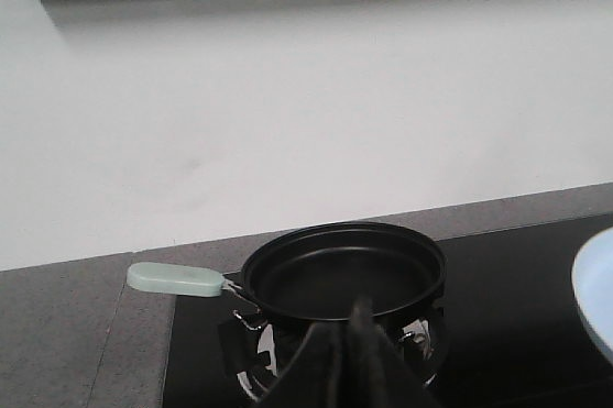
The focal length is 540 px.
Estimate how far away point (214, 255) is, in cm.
66.0
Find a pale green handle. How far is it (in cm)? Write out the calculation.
Location: (154, 277)
Endpoints: (128, 274), (223, 284)
Size in the image = √((223 − 128)² + (284 − 274)²) = 96 px
Physical size ≈ 6.3 cm
Distance from the camera = focal length × physical size / size in the image = 540 × 6.3 / 96 = 35.4 cm
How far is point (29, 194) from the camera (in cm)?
62.1
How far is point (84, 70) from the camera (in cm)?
57.6
